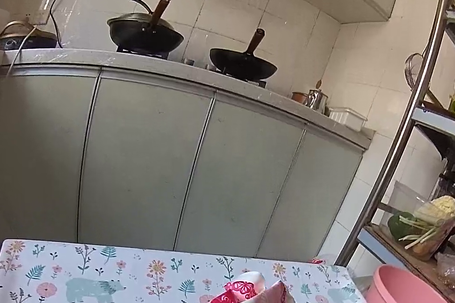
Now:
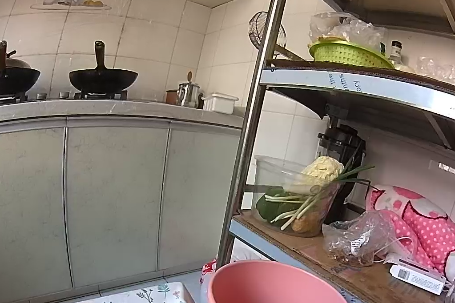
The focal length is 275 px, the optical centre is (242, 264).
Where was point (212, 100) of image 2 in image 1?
[344, 114]
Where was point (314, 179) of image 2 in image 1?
[438, 213]
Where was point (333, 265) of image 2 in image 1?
[444, 288]
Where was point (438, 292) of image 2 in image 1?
out of view
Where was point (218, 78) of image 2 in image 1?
[343, 93]
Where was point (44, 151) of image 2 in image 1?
[186, 114]
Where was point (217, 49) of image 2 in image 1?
[345, 66]
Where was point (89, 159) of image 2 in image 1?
[227, 135]
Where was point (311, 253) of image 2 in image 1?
[428, 274]
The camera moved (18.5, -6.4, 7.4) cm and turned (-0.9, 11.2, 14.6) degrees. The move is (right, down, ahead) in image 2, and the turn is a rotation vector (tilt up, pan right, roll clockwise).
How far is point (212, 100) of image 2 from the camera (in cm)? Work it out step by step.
In image 1: (344, 114)
Lens distortion: too large to triangulate
Estimated depth ≈ 97.3 cm
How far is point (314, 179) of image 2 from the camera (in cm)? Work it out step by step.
In image 1: (438, 213)
Lens distortion: too large to triangulate
Estimated depth ≈ 55.0 cm
